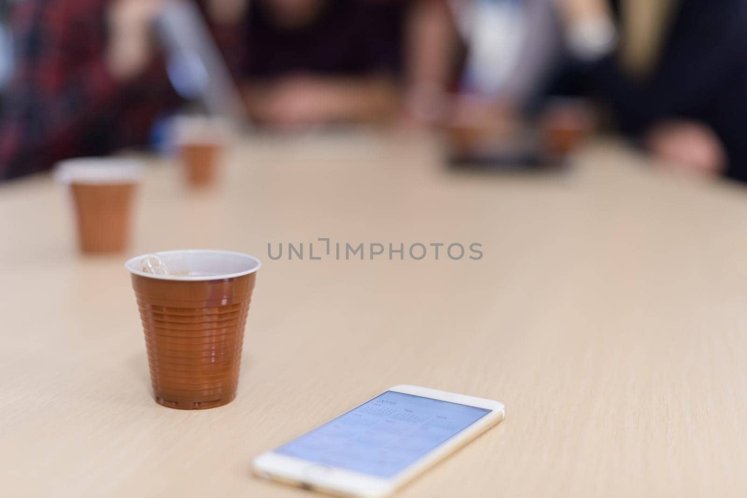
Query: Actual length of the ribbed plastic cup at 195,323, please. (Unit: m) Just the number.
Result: 0.08
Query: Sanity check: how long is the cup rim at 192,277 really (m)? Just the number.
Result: 0.07
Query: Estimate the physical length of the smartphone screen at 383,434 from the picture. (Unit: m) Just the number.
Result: 0.11
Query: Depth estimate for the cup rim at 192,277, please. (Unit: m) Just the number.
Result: 0.60
